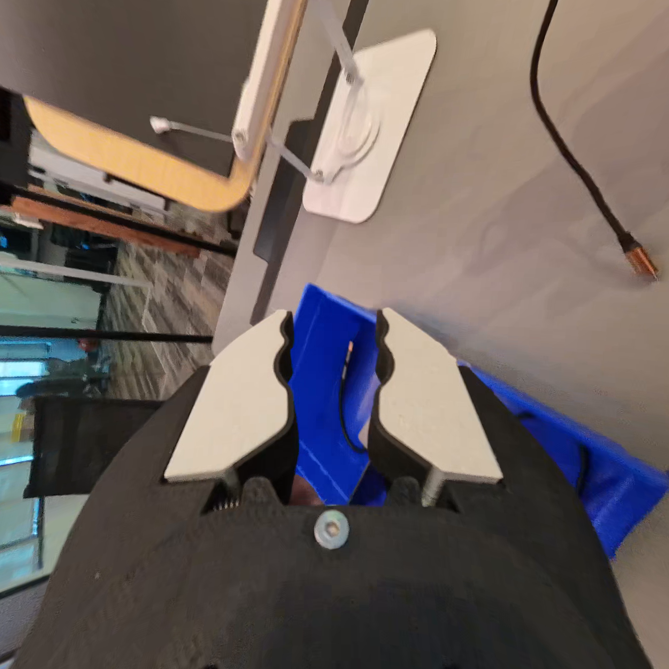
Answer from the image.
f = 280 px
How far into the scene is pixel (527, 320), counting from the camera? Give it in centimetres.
24.8 cm
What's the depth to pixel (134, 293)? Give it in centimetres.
415.4 cm
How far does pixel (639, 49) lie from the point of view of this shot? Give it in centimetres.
20.9 cm
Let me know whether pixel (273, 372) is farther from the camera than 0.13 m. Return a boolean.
false
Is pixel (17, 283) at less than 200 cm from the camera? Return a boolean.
false
